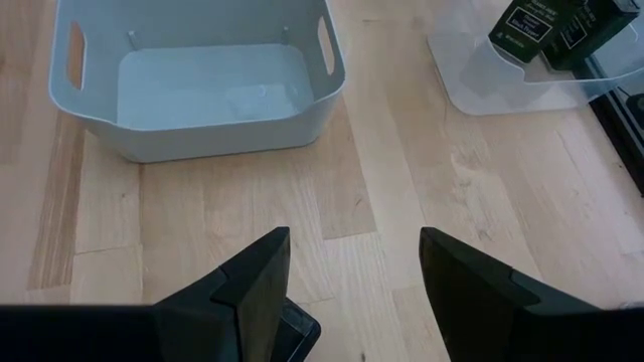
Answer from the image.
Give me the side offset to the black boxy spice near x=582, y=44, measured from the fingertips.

27.2 cm to the right

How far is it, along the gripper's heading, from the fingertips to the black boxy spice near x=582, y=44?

28.9 cm

